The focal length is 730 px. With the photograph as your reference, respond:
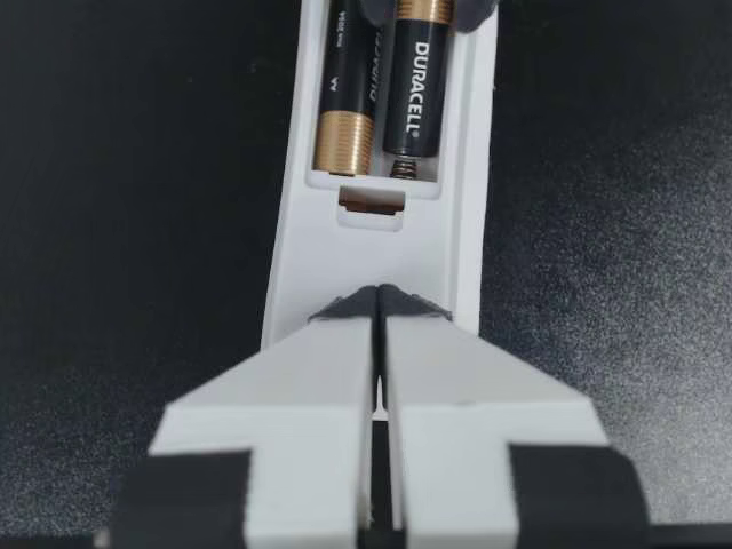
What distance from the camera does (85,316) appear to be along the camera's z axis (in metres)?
0.203

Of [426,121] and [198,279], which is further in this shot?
[198,279]

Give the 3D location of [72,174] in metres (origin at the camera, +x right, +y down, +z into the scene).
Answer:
(-0.090, -0.027, 0.208)

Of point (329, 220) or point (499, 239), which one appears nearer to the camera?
point (329, 220)

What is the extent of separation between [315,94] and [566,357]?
99 millimetres

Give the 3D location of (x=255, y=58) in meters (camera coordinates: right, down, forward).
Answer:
(-0.039, -0.061, 0.211)

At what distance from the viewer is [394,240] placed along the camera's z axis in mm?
170

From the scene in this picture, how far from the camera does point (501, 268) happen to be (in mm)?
206

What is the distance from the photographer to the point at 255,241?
205mm

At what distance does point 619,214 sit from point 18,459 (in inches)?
7.12

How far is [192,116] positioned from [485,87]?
0.278 ft

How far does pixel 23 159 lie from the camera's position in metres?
0.208

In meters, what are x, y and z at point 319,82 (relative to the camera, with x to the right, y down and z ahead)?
(-0.017, -0.047, 0.183)

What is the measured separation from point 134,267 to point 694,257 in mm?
159

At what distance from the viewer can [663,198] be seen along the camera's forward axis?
0.209m

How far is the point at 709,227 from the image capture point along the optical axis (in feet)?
0.685

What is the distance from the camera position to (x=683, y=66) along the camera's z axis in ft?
0.701

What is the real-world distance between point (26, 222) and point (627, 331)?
0.172m

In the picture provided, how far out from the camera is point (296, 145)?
0.180m

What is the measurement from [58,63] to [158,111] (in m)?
0.033

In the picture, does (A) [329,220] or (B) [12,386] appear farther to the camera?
(B) [12,386]
